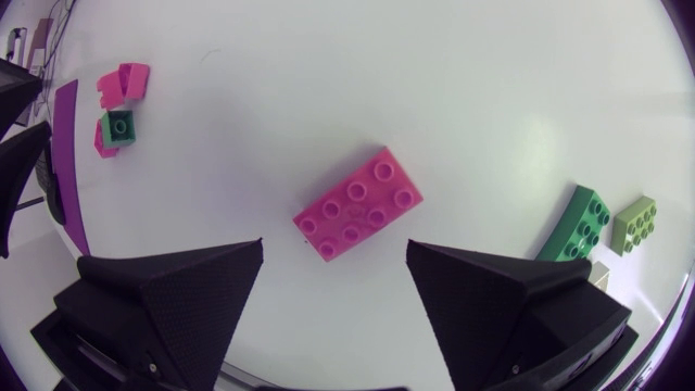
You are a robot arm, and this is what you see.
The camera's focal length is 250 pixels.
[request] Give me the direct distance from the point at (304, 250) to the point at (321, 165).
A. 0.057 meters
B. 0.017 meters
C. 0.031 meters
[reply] A
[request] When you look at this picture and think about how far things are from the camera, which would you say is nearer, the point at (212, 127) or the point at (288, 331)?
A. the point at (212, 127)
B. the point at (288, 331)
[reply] A
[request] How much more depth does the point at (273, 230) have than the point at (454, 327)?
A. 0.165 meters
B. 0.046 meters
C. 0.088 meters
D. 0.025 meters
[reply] C
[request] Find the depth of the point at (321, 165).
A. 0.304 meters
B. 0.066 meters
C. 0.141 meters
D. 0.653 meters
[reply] C
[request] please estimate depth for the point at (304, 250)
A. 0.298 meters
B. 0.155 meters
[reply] B
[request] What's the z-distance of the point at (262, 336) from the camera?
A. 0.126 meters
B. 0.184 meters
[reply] B
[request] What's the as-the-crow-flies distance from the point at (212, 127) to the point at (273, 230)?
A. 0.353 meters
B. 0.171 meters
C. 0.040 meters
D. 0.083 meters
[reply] D
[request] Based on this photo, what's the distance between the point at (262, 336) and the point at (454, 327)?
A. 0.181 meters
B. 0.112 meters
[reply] A
